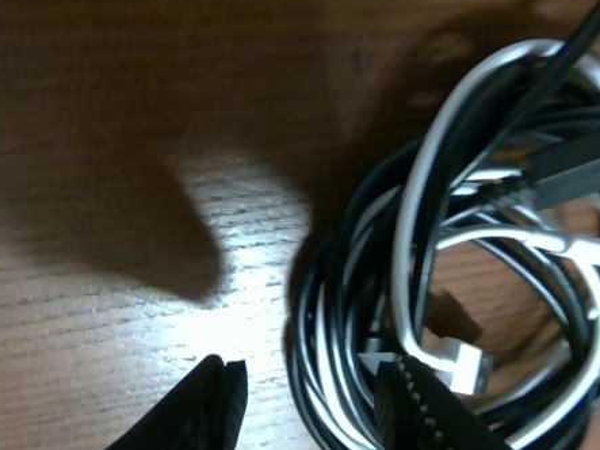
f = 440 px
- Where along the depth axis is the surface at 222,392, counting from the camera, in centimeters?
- 9.0 centimeters.
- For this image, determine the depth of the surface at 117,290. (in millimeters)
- 102 millimeters.
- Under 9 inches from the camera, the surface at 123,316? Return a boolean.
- True
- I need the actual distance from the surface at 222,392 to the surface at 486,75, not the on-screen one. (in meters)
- 0.083 meters.
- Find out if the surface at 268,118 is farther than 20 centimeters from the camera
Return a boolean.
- False
